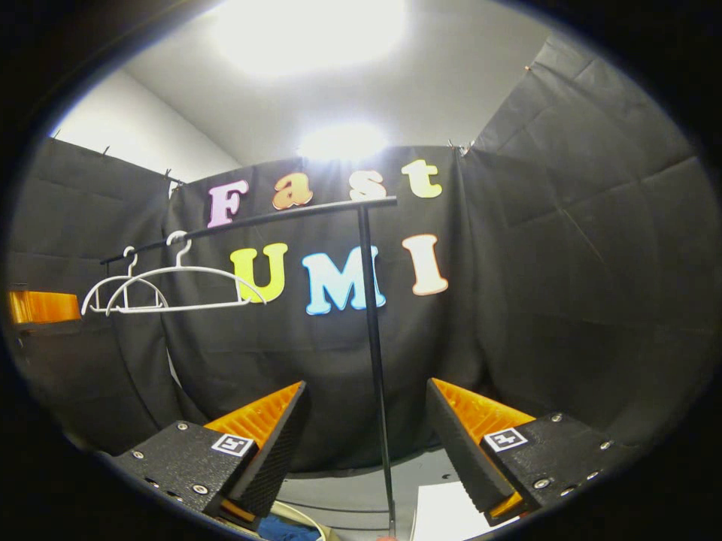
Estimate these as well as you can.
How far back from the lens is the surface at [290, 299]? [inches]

About 42.5 in.

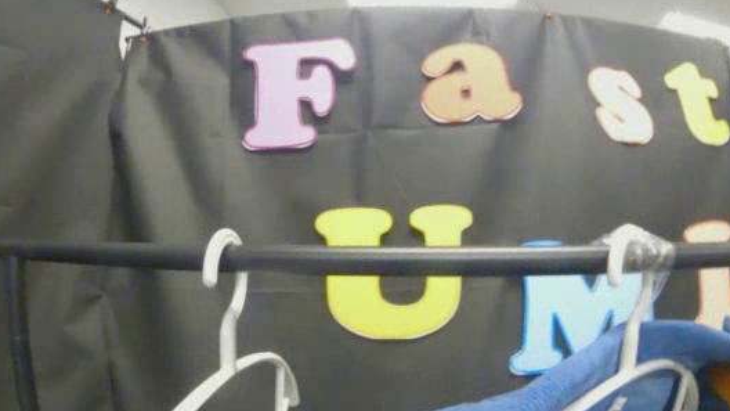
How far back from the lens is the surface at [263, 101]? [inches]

About 43.1 in.

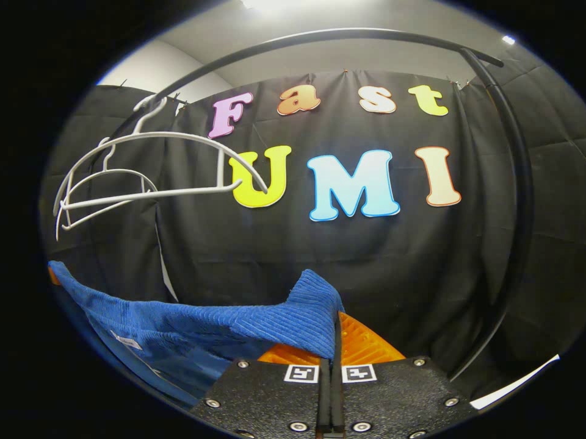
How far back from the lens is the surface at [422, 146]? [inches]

About 26.1 in.

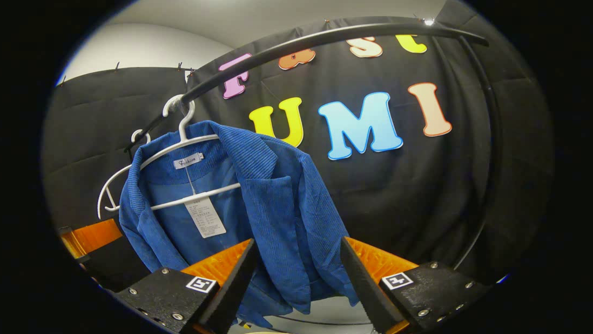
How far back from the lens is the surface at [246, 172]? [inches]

About 9.4 in.

